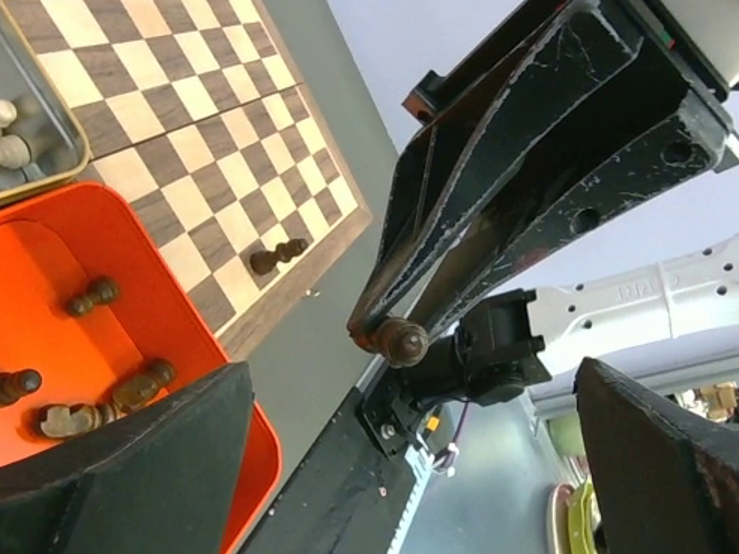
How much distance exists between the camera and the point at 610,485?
0.116 meters

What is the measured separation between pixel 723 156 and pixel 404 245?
0.342ft

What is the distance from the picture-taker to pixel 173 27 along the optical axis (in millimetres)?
421

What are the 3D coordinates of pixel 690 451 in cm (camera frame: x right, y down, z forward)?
(4.8, 2.6, 8.3)

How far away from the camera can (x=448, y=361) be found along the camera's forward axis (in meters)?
0.537

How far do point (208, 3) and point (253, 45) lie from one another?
0.047 meters

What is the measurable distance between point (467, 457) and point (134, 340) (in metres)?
0.433

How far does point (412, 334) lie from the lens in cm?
17.9

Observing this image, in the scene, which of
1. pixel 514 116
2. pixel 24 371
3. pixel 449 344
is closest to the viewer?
pixel 514 116

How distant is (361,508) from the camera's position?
1.516ft

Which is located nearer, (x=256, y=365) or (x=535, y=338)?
(x=256, y=365)

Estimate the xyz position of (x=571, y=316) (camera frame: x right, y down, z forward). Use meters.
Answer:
(0.167, 0.032, 0.475)

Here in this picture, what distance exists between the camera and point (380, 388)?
1.746ft

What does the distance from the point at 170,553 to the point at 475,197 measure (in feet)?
0.415

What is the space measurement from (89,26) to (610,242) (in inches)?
25.06

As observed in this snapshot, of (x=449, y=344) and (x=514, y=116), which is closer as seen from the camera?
(x=514, y=116)

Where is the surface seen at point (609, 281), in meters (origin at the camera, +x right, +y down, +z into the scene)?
(0.199, 0.004, 0.475)

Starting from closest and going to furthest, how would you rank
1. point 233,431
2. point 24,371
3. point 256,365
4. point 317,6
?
point 233,431
point 24,371
point 256,365
point 317,6

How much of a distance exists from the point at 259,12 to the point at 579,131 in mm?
418

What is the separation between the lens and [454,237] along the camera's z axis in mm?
186

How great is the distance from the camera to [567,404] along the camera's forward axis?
0.885 meters

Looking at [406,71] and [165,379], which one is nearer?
[165,379]

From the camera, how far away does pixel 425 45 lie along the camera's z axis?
75.1 centimetres
